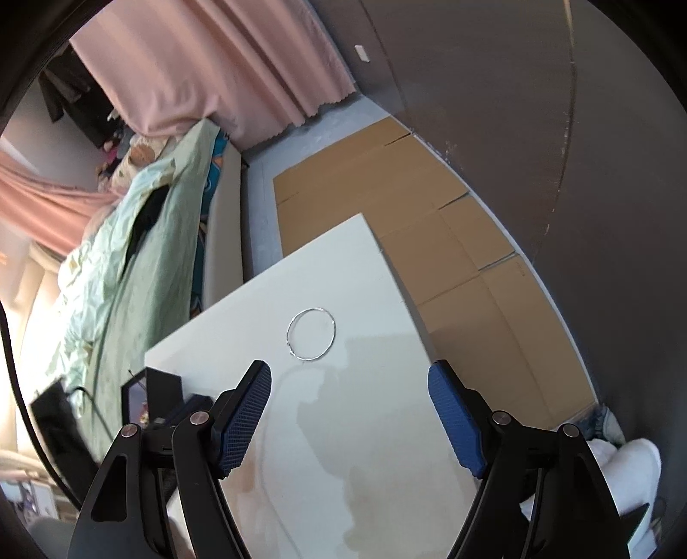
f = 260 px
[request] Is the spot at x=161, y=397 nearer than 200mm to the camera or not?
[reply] no
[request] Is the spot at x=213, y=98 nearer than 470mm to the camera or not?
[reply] no
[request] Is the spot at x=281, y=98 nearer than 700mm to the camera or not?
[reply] no
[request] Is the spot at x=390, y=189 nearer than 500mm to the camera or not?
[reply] no
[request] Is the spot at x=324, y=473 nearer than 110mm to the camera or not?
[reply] no
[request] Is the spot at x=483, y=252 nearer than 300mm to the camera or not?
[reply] no
